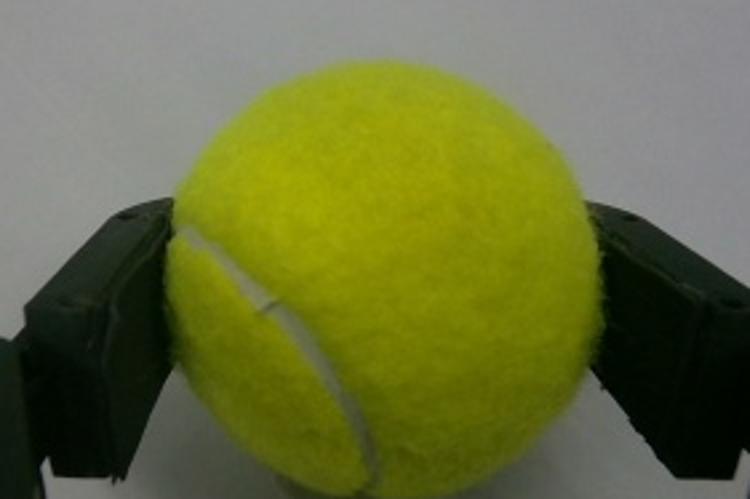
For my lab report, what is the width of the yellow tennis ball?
Something like 5.7 cm.

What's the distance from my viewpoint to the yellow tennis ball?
It's roughly 6.6 cm from the lens.

